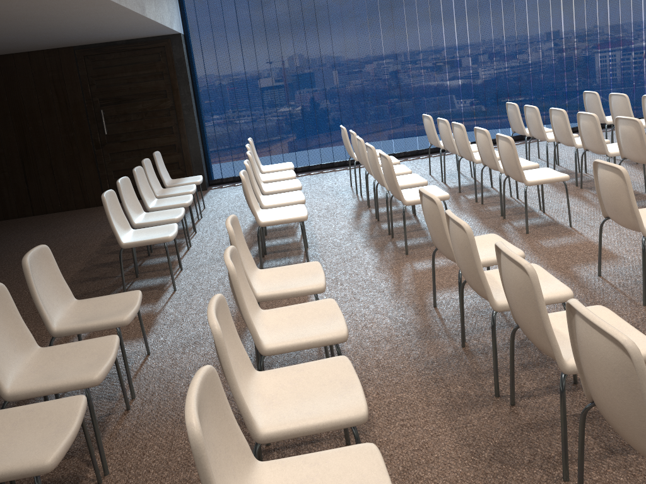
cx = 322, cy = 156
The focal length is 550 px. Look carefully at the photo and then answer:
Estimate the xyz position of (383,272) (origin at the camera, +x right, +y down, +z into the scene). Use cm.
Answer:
(50, 96, 456)

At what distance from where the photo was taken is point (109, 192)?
4.86 metres

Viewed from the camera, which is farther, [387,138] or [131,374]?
[387,138]

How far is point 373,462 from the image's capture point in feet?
5.89

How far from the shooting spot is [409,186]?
18.0 ft

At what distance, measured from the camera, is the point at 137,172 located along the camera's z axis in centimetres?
603

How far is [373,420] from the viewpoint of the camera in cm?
273

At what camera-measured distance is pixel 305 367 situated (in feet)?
7.89

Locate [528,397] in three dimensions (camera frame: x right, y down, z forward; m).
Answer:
(1.02, 1.20, 2.75)

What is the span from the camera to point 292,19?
872cm

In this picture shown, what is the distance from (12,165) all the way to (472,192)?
671cm

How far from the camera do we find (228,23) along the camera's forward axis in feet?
28.3

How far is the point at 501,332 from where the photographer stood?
339 cm

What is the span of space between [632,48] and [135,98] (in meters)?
8.27

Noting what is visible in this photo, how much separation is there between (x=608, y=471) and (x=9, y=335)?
2798 millimetres

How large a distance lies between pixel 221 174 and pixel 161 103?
148cm

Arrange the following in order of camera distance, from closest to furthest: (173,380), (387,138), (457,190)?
(173,380), (457,190), (387,138)

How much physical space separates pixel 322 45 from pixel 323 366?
275 inches

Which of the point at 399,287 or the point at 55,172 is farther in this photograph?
the point at 55,172

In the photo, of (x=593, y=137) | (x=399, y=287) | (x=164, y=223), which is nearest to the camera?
(x=399, y=287)

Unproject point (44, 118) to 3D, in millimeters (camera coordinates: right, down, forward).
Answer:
(-4185, -580, 8307)

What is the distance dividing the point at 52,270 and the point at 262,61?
585 centimetres

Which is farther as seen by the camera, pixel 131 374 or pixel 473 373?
pixel 131 374
